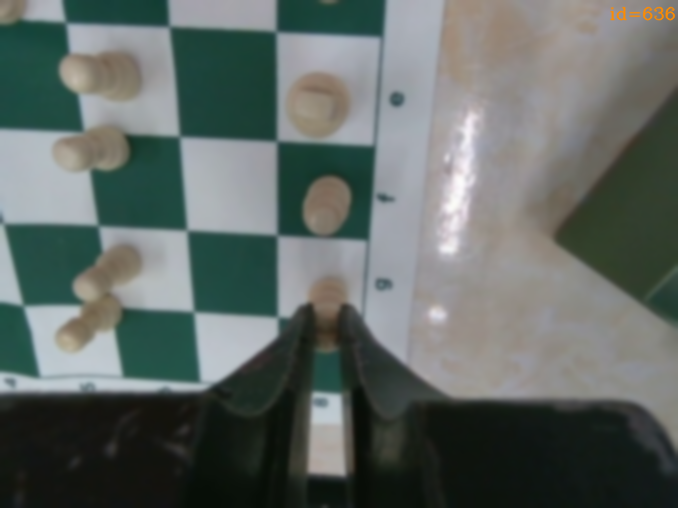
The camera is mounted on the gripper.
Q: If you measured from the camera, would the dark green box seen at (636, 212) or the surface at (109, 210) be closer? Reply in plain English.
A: From the camera's viewpoint, the closer of the dark green box seen at (636, 212) and the surface at (109, 210) is the dark green box seen at (636, 212).
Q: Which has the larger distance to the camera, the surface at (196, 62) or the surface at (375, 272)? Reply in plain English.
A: Comparing the surface at (196, 62) with the surface at (375, 272), the object at greater depth is the surface at (375, 272).
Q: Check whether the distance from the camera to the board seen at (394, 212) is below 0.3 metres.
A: Yes.
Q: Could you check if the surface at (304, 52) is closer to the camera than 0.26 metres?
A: Yes.
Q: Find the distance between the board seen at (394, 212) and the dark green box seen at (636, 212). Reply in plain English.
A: In the real scene, the board seen at (394, 212) and the dark green box seen at (636, 212) are separated by 0.08 metres, point to point.
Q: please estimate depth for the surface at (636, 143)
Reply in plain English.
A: The distance from the camera to the surface at (636, 143) is 0.15 metres.
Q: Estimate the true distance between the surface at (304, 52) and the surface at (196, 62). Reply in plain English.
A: Straight-line distance, the surface at (304, 52) to the surface at (196, 62): 0.04 metres.
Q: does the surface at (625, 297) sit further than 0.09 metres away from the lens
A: Yes.
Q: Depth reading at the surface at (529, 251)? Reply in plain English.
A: Looking through the camera, the surface at (529, 251) is about 0.17 metres away.
